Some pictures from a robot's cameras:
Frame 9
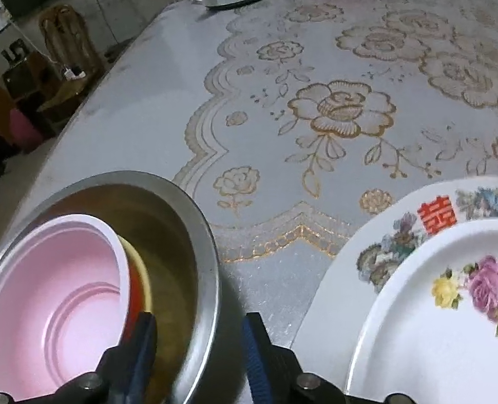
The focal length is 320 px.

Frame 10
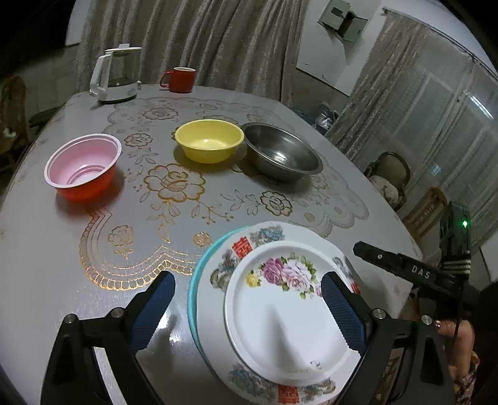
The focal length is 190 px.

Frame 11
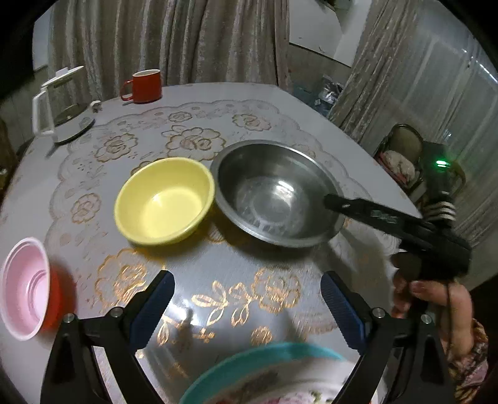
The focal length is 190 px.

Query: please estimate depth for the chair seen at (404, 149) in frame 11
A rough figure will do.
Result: The chair seen at (404, 149) in frame 11 sits about 138 centimetres away.
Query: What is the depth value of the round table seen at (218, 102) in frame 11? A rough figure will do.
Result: Looks like 45 centimetres.
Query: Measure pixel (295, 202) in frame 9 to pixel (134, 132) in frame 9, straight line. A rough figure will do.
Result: They're about 20 centimetres apart.
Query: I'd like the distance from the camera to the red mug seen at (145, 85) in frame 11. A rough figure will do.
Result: Roughly 36 centimetres.
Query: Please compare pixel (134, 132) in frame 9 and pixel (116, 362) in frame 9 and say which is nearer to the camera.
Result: The closer one is pixel (116, 362) in frame 9.
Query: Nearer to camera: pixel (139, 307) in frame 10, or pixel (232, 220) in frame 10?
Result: Pixel (139, 307) in frame 10.
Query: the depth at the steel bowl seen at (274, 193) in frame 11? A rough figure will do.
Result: The steel bowl seen at (274, 193) in frame 11 sits about 29 centimetres away.
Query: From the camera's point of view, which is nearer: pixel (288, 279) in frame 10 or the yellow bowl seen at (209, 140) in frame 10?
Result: The nearer one is pixel (288, 279) in frame 10.
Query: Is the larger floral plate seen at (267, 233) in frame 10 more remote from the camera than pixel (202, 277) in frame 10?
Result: yes
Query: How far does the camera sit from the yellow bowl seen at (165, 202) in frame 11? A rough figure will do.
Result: The yellow bowl seen at (165, 202) in frame 11 sits about 23 centimetres away.
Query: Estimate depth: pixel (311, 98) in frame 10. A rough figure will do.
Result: It's 224 centimetres away.
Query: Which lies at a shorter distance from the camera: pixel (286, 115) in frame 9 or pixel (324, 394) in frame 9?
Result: The closer one is pixel (324, 394) in frame 9.
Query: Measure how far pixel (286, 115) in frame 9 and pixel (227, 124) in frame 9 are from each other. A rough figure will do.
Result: Approximately 5 centimetres.
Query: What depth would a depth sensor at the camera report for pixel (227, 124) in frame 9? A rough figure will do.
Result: About 27 centimetres.
